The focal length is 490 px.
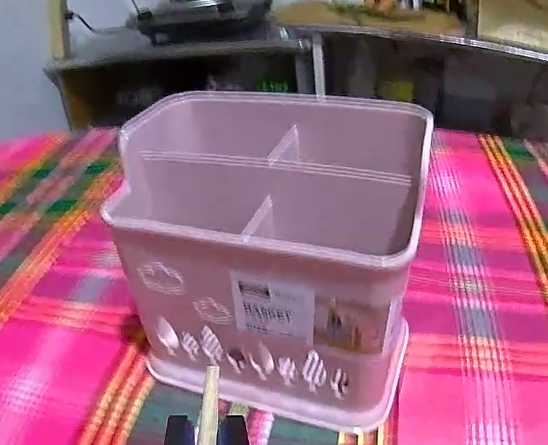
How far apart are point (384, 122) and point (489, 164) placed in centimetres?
30.8

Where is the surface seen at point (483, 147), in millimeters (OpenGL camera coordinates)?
(245, 94, -538)

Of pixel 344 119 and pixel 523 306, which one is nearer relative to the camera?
pixel 344 119

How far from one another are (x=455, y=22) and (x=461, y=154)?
80.0 centimetres

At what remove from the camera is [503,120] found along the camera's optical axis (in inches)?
53.29

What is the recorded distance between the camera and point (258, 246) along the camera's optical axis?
0.656 ft

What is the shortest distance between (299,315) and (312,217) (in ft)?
0.164

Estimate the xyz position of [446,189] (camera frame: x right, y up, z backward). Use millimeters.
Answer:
(166, 36, -455)

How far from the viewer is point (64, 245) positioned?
0.410 metres

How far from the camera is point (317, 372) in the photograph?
23.3 cm

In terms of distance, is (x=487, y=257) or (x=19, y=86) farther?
(x=19, y=86)

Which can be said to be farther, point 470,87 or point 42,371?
point 470,87

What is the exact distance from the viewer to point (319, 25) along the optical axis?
105.2 centimetres

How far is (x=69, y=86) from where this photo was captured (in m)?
1.322

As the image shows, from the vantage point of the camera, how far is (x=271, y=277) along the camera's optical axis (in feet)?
0.682

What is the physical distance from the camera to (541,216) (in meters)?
0.411

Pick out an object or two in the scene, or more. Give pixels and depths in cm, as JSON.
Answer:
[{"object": "metal counter", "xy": [445, 40], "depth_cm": 98.8}]

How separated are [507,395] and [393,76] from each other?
1.281 m
